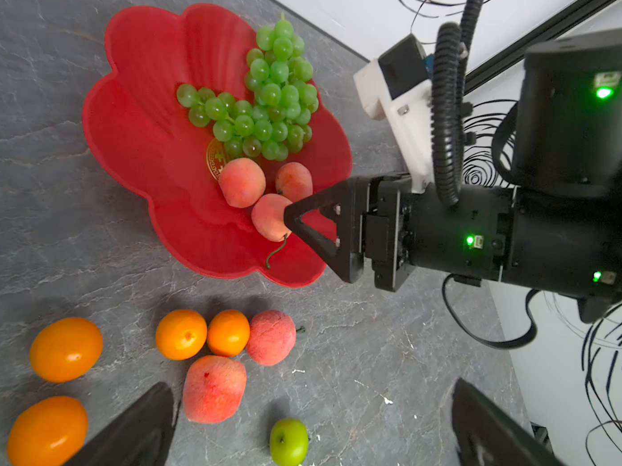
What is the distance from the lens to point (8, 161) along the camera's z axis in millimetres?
192

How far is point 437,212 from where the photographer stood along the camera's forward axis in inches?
7.32

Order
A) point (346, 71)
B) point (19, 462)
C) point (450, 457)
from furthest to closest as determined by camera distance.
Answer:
1. point (346, 71)
2. point (450, 457)
3. point (19, 462)

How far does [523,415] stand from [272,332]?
60.6 centimetres

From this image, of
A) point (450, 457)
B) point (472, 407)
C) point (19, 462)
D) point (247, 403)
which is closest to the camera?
point (472, 407)

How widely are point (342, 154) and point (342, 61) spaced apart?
244 millimetres

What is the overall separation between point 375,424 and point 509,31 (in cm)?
74.0

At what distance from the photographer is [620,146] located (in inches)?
4.75

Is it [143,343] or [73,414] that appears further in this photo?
[143,343]

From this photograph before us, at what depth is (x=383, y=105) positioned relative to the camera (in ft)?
0.645

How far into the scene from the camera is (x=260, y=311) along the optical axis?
28.0 cm

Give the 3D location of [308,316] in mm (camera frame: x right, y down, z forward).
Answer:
(-3, 81, 313)

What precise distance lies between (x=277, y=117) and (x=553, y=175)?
0.228 metres

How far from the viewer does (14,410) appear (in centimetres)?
16.8

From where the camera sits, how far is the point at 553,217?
0.511 ft

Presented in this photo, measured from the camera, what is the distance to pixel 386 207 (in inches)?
6.98

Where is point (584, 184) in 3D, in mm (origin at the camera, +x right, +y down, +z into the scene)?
(123, -21, 133)

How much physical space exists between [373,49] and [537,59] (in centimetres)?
54.1

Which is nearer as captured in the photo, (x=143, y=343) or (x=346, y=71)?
(x=143, y=343)

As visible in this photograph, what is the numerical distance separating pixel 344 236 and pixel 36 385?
0.649 ft

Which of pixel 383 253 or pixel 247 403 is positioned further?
pixel 247 403

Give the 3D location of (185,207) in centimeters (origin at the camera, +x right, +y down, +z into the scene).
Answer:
(-10.4, -2.0, 24.7)

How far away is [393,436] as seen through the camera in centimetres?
34.5
